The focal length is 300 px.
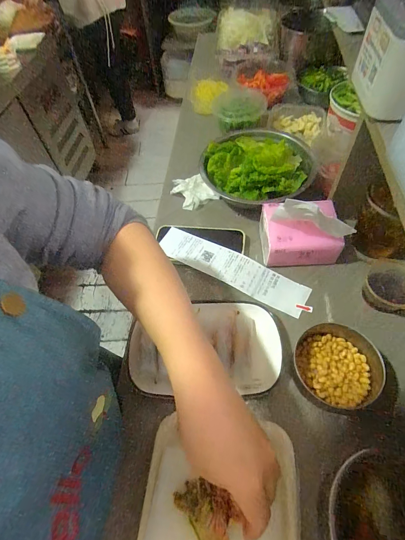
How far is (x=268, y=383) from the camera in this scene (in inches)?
14.86

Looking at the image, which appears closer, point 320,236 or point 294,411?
point 294,411

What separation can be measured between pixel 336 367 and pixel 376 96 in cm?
31.2

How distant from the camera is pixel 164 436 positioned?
1.093 feet

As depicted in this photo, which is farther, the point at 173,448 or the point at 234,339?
the point at 234,339

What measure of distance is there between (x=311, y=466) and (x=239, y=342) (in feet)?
0.513

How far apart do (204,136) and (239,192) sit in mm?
335

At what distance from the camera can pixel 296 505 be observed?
300 millimetres

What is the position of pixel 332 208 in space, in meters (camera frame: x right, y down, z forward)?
(0.205, -0.096, 0.473)

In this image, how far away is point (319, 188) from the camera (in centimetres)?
50.1

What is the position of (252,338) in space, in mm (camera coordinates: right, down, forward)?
(66, 91, 401)

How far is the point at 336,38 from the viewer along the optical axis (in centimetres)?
53.6

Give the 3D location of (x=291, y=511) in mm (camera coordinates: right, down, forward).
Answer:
(88, 240, 297)

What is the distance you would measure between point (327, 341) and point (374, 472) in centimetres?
14.2

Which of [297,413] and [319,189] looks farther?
[319,189]

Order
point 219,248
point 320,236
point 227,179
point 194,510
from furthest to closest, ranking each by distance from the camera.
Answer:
point 227,179 → point 219,248 → point 320,236 → point 194,510

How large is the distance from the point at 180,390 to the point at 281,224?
0.289 metres

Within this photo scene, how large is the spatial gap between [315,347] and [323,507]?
0.551 ft

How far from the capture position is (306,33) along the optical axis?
63.2 cm

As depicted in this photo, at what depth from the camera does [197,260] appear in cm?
47.4

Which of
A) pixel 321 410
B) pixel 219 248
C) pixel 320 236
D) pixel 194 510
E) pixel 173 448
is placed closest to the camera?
pixel 194 510

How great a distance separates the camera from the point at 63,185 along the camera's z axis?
28.1 centimetres

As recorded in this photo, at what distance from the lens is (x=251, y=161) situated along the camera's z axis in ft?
1.631
